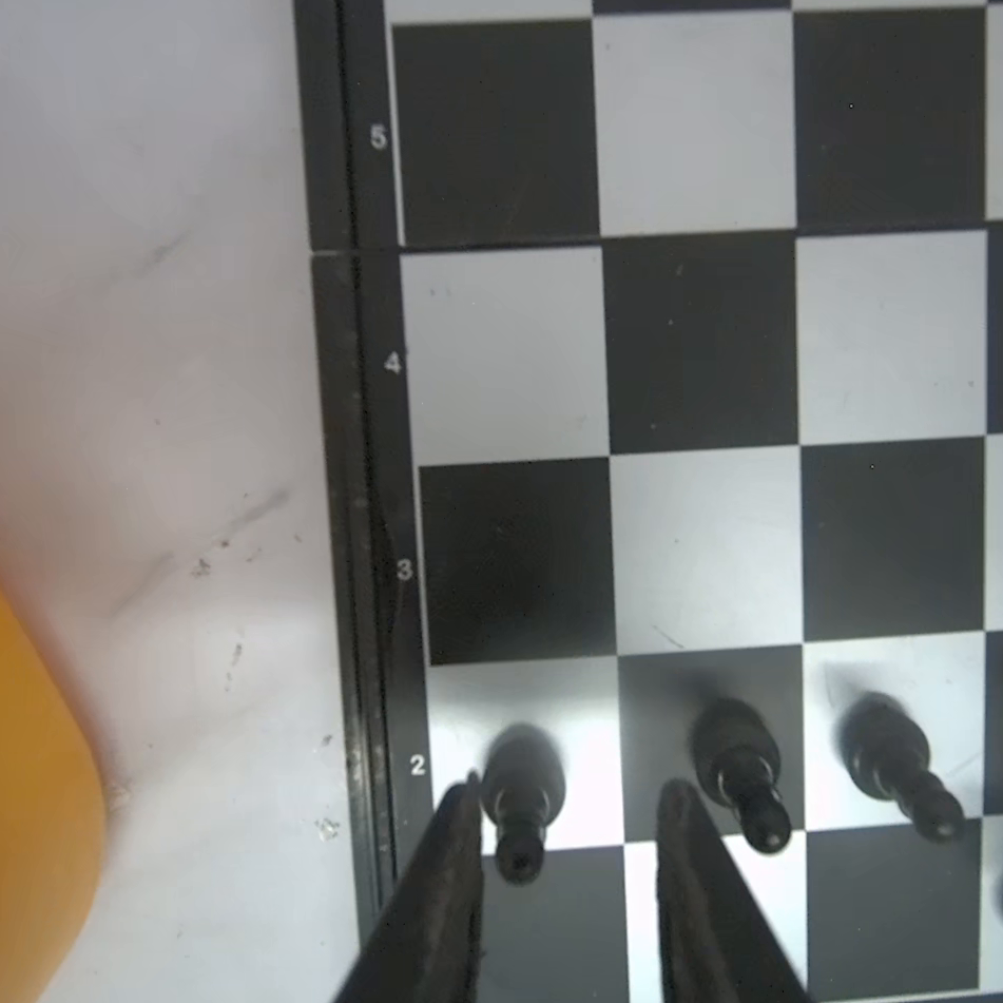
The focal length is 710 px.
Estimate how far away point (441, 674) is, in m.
0.133
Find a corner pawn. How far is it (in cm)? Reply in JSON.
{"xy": [522, 776], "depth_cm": 13.1}
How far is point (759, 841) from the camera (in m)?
0.114
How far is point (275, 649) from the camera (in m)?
0.152
